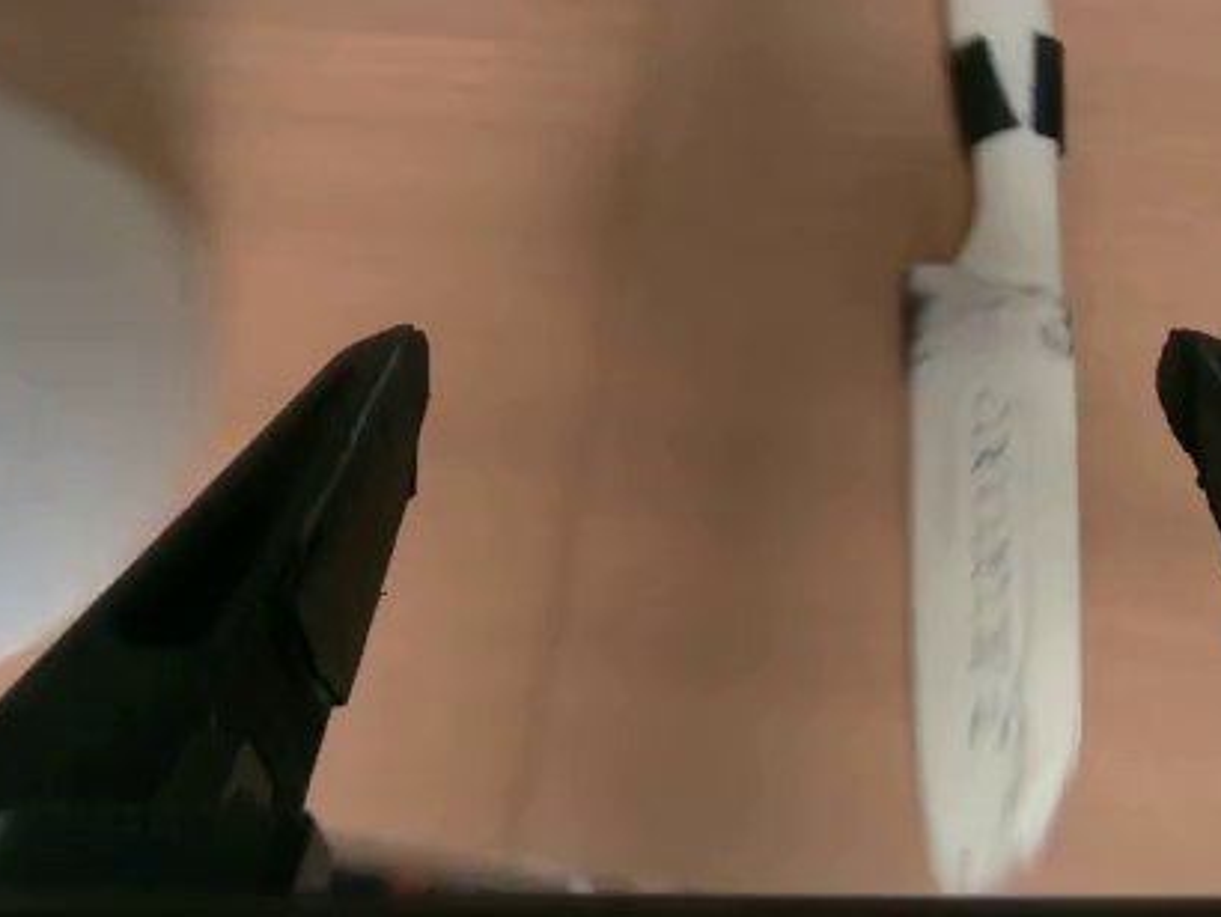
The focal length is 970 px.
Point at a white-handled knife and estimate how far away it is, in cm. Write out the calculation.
Position in the image: (993, 352)
Edge pixels: (916, 395), (1074, 393)
Span in pixels = sqrt((1074 - 916)^2 + (395 - 393)^2) = 158 px
Real span ≈ 4.3 cm
Depth = focal length * real span / span in pixels = 970 * 4.3 / 158 = 26.4 cm
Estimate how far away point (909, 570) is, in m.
0.249
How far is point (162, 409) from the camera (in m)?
0.274
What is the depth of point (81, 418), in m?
0.250
